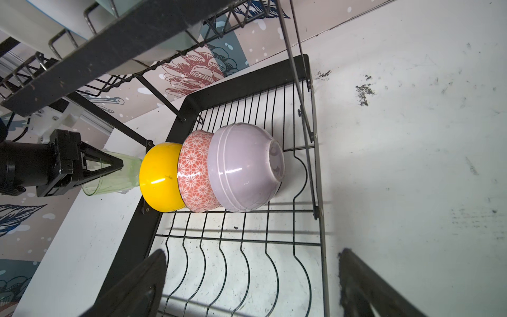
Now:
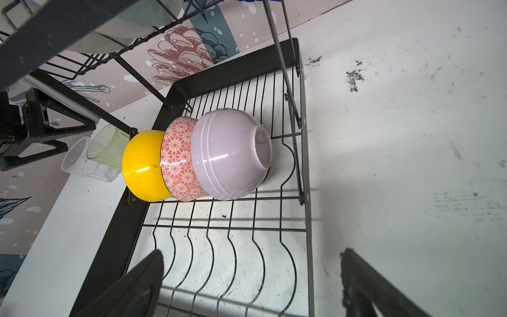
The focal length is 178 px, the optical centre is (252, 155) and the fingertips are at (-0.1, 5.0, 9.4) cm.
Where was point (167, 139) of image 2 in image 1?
[183, 153]
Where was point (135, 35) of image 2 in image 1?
[159, 58]
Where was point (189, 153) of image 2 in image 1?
[204, 166]
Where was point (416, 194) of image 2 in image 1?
[432, 209]
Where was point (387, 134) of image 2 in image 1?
[400, 148]
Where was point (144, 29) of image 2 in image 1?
[168, 53]
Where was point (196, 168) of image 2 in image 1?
[212, 180]
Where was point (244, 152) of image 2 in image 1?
[258, 166]
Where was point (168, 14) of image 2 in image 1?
[191, 39]
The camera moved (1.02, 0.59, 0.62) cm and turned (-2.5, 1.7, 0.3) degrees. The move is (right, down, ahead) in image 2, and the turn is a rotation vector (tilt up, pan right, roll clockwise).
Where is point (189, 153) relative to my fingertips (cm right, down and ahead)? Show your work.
Match in image 1: (204, 166)
Lens distortion: small
Without the rotation = (204, 166) rotated by (2.5, -1.7, -0.3) degrees = (198, 159)
Parallax in x = 198 - 189 = 9 px, too small to triangulate
Depth by eye ≈ 21.5 cm
Right of the camera = (x - centre x) × depth / focal length = (189 - 252) × 21.5 / 178 = -7.6 cm
Down from the camera = (y - centre y) × depth / focal length = (153 - 155) × 21.5 / 178 = -0.2 cm
Offset = (right, down, depth) - fingertips = (-7.6, -0.2, 21.5) - (-0.1, 5.0, 9.4) = (-7.5, -5.2, 12.1) cm
Is that point where the fingertips would close? no
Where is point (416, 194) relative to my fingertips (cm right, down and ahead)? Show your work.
Match in image 1: (432, 209)
Lens distortion: small
Without the rotation = (432, 209) rotated by (2.5, -1.7, -0.3) degrees = (420, 198)
Parallax in x = 420 - 416 = 4 px, too small to triangulate
Depth by eye ≈ 19.4 cm
Right of the camera ≈ 17.9 cm
Down from the camera ≈ 3.9 cm
Offset = (right, down, depth) - fingertips = (17.9, 3.9, 19.4) - (-0.1, 5.0, 9.4) = (18.0, -1.1, 10.0) cm
Is that point where the fingertips would close? no
